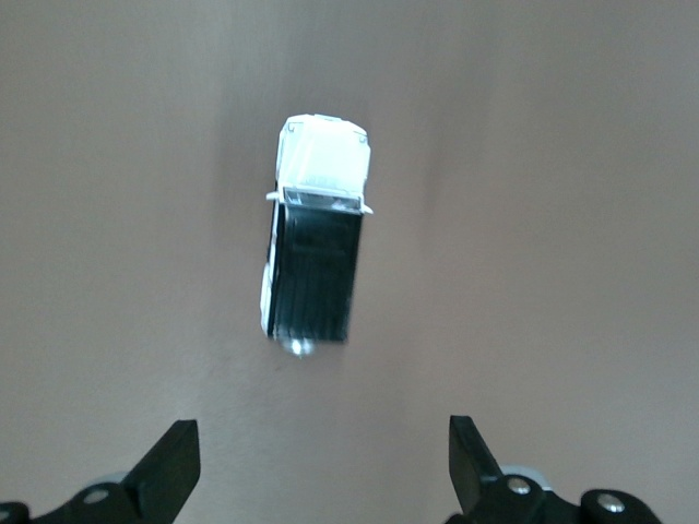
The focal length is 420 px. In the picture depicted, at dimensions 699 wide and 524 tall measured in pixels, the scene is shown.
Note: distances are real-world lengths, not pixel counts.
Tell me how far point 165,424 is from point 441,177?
23.7 centimetres

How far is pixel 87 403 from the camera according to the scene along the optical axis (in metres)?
0.257

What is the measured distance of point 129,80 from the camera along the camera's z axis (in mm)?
234

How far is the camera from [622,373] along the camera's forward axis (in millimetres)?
322

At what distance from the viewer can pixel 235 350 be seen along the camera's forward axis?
26.8 cm

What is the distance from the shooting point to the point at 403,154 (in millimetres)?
267

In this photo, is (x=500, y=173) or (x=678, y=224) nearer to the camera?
(x=500, y=173)

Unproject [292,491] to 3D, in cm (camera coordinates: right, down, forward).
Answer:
(-4.2, 15.5, 29.0)

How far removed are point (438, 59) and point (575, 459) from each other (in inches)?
12.21

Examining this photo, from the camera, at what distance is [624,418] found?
0.329 metres

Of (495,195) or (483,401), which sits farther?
(483,401)

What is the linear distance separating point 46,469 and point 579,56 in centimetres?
43.0

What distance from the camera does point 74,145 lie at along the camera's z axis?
0.234 meters

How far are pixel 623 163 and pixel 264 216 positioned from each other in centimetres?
25.0

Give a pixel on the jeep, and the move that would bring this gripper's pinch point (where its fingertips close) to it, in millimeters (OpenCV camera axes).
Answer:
[316,243], offset (-8, -73, 44)

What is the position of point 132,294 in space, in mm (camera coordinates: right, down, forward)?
(-132, 16, 252)

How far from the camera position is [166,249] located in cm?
25.1

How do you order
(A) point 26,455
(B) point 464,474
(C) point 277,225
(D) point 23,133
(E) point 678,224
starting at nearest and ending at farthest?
1. (B) point 464,474
2. (C) point 277,225
3. (D) point 23,133
4. (A) point 26,455
5. (E) point 678,224
